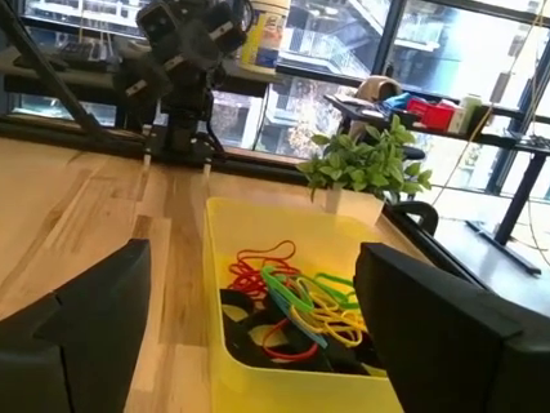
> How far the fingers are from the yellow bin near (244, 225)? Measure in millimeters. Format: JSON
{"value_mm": 371}
